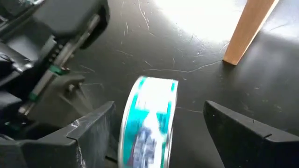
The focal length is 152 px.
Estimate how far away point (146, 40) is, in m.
0.25
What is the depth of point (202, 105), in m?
0.18
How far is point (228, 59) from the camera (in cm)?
20.1
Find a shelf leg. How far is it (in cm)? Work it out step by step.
Location: (247, 32)
Opposite edges: (238, 22), (257, 34)
Size in pixels = sqrt((257 - 238)**2 + (34 - 22)**2) = 22 px
Physical size ~ 2.3 cm
Distance from the camera = focal length * physical size / size in pixels = 152 * 2.3 / 22 = 15.9 cm
